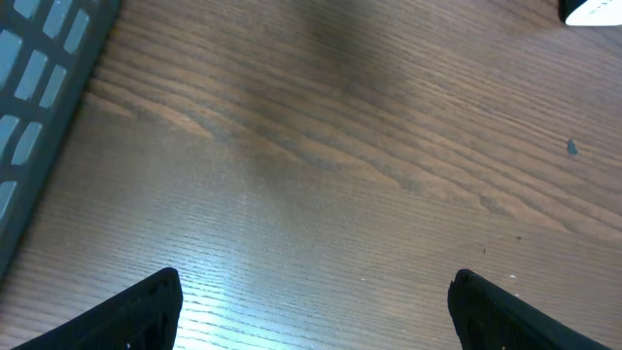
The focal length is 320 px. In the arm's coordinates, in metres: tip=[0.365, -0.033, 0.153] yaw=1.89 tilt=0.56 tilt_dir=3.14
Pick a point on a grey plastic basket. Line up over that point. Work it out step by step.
Grey plastic basket: pixel (52, 29)
Going straight down, the gripper lands at: (273, 230)
Gap right in the image ≈ -0.123 m
Gap up in the image ≈ 0.114 m
Image right, in the arm's axes = (cos(yaw), sin(yaw)) = (cos(1.89), sin(1.89)) = (-0.314, 0.949)
Image up, in the arm's axes = (-sin(yaw), cos(yaw)) = (-0.949, -0.314)
Move = gap right * image right + gap up * image up = -0.123 * (-0.314, 0.949) + 0.114 * (-0.949, -0.314) = (-0.070, -0.153) m
New position = tip + move = (0.365, -0.033) + (-0.070, -0.153) = (0.295, -0.186) m
Length of the move = sqrt((-0.070)^2 + (-0.153)^2) = 0.168 m
Lined up to begin with (within 0.02 m)? 0.168 >= 0.02, so no
